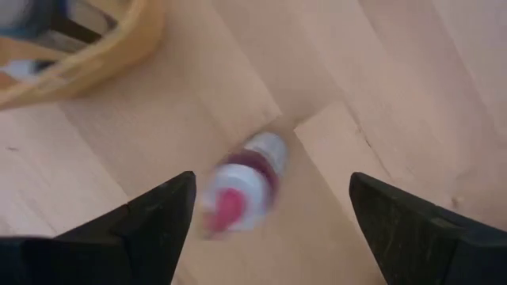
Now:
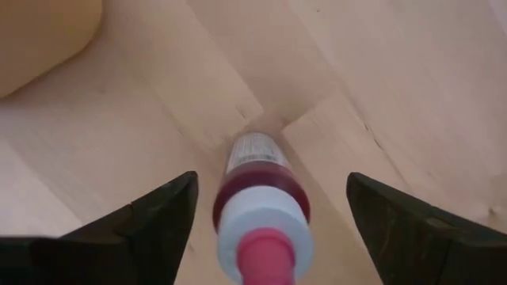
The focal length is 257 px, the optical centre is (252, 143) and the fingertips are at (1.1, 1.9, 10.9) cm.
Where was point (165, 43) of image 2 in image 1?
[208, 56]
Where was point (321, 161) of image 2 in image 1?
[323, 154]
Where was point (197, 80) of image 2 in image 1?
[231, 86]
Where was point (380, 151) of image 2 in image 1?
[369, 149]
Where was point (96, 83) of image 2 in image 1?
[153, 84]
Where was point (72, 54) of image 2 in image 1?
[139, 61]
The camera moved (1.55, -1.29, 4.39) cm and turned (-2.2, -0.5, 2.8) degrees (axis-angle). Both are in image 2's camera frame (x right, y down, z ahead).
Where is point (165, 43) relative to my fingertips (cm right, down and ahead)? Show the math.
Match in image 1: (208, 56)
Lens distortion: small
Corrected for the turn = (208, 56) rotated by (2.2, 0.5, -2.8) degrees = (205, 47)
Parallax in x = 205 - 165 = 40 px
Pixels from centre = 205 - 252 = -47 px
Depth = (focal length * move right - pixels from centre * move ahead) / parallax = (257 * 1.55 - (-47) * 4.39) / 40 = (398.35 - (-206.33)) / 40 = 604.68 / 40 = 15.1 cm
Right of the camera = (x - centre x) * depth / focal length = (165 - 252) * 15.1 / 257 = -5.1 cm
Down from the camera = (y - centre y) * depth / focal length = (43 - 143) * 15.1 / 257 = -5.9 cm
From the fingertips = (right, down, depth) - fingertips = (-5.1, -5.9, 15.1) - (1.1, 1.9, 10.9) = (-6.2, -7.8, 4.2) cm
Would the fingertips close on that exact spot? no
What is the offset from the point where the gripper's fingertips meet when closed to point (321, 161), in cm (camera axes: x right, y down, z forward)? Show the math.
Match in image 1: (323, 154)
Lens distortion: small
Corrected for the turn = (323, 154) rotated by (2.2, 0.5, -2.8) degrees = (326, 141)
Parallax in y = 141 - 161 = -20 px
Pixels from centre = 141 - 143 = -2 px
Depth = (focal length * move down - pixels from centre * move ahead) / parallax = (257 * (-1.29) - (-2) * 4.39) / (-20) = (-331.53 - (-8.78)) / (-20) = -322.75 / (-20) = 16.1 cm
Right of the camera = (x - centre x) * depth / focal length = (321 - 252) * 16.1 / 257 = 4.3 cm
Down from the camera = (y - centre y) * depth / focal length = (161 - 143) * 16.1 / 257 = 1.1 cm
From the fingertips = (right, down, depth) - fingertips = (4.3, 1.1, 16.1) - (1.1, 1.9, 10.9) = (3.2, -0.8, 5.2) cm
Would the fingertips close on that exact spot? no
